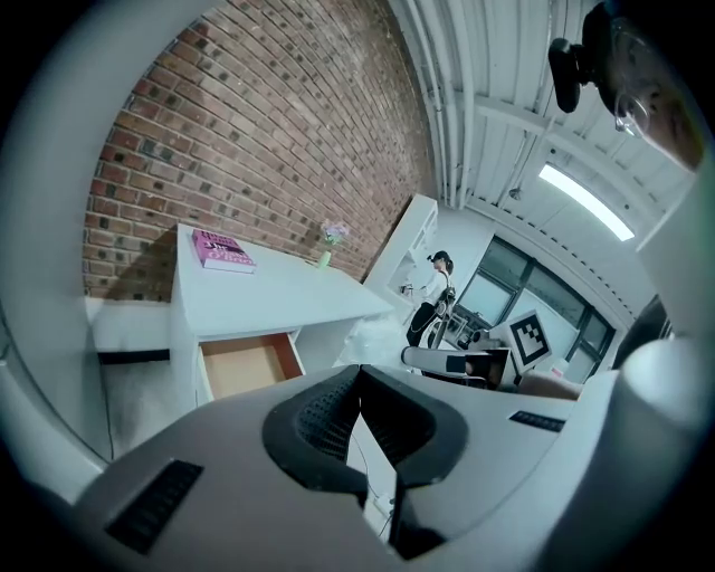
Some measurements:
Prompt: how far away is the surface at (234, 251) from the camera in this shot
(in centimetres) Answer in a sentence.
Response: From where the picture was taken, the surface at (234, 251) is about 49.4 cm away.

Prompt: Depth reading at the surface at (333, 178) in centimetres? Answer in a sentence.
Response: The range from the camera to the surface at (333, 178) is 99.4 cm.

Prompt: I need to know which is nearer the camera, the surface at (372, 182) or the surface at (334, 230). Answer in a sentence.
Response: Between the surface at (372, 182) and the surface at (334, 230), the one more in the foreground is the surface at (334, 230).

